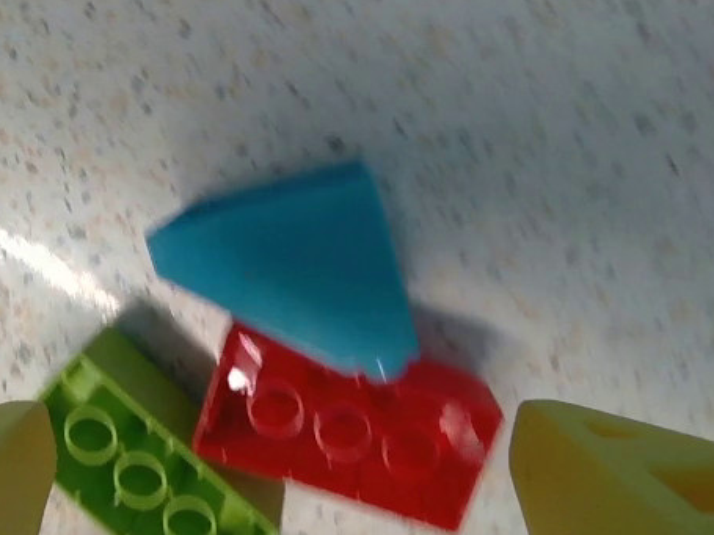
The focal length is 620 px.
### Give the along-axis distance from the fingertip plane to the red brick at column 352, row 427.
3.4 centimeters

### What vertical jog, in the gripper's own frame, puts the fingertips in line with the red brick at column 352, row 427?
Down: 3.5 centimeters

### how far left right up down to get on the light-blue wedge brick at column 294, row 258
Right: 0.3 centimeters / up: 0.8 centimeters

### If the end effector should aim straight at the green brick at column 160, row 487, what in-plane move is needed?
Left: 2.8 centimeters / down: 5.3 centimeters

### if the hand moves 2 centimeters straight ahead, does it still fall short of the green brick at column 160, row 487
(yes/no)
Yes

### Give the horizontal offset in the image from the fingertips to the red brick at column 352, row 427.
Right: 1.7 centimeters

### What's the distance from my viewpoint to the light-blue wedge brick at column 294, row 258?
12.2 centimeters

